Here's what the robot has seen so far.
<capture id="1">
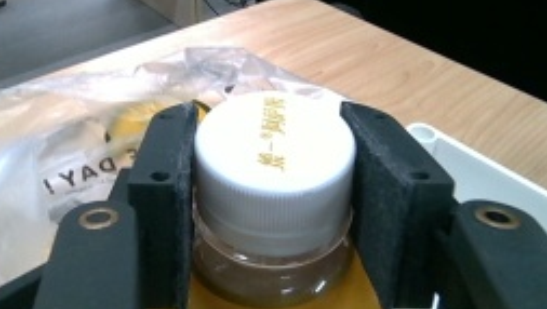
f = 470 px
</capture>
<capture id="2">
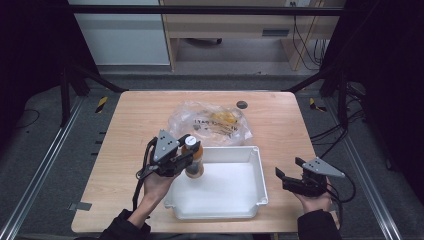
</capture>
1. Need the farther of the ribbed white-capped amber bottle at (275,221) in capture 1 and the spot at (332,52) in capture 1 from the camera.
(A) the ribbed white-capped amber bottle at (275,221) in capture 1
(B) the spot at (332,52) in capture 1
(B)
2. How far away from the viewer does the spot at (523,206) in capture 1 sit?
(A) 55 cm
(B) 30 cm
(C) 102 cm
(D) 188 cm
(B)
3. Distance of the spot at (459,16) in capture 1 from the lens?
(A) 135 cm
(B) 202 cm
(A)
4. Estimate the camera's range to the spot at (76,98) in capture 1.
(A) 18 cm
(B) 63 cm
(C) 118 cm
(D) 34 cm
(D)
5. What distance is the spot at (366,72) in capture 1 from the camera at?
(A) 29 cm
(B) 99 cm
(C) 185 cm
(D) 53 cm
(D)
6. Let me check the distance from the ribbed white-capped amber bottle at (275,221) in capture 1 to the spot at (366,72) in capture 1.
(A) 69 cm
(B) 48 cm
(B)
